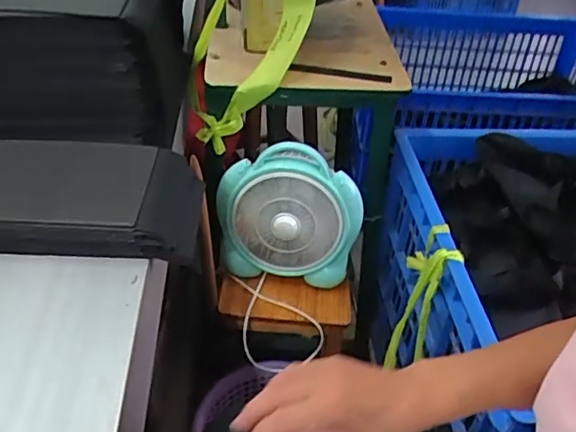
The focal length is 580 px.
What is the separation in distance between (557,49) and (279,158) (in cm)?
152.8

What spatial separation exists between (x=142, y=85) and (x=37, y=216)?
228 mm

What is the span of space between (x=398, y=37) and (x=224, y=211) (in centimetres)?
132.1

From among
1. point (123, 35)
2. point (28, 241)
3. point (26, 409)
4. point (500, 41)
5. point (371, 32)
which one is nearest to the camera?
point (26, 409)

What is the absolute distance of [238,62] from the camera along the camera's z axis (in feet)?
3.29

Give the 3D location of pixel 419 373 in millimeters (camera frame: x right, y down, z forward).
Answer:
(108, 129, 476)

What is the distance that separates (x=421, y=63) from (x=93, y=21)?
155.6 cm

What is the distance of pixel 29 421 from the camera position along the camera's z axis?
1.540 ft

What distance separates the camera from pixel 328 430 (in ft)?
1.46

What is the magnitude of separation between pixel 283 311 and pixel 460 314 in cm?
29.0

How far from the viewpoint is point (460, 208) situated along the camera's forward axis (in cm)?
100.6

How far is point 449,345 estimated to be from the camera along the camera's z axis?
35.42 inches

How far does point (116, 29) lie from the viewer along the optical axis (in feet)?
2.28

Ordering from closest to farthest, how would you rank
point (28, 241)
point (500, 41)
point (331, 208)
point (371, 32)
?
point (28, 241) → point (331, 208) → point (371, 32) → point (500, 41)

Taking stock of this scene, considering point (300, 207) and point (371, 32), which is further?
point (371, 32)

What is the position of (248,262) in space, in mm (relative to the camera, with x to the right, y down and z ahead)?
(-69, 81, 1015)

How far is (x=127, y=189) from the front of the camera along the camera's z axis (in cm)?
64.3

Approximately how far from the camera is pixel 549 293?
881 millimetres

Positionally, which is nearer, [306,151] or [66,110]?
[66,110]

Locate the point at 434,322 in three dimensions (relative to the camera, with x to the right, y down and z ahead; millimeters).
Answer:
(228, 165, 901)

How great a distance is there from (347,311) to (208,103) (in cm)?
41.2

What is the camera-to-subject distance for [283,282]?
3.323 feet

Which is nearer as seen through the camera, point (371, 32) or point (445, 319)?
point (445, 319)
